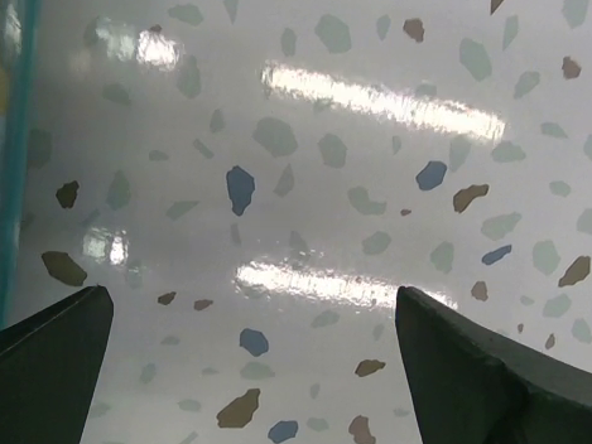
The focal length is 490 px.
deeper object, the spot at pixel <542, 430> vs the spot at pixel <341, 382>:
The spot at pixel <341, 382>
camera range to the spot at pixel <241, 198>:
9in
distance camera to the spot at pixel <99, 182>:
8in
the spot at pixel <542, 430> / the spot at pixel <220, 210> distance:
7in
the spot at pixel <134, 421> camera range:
9in
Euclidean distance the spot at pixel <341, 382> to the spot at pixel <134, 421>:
4in
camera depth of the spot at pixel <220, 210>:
9in
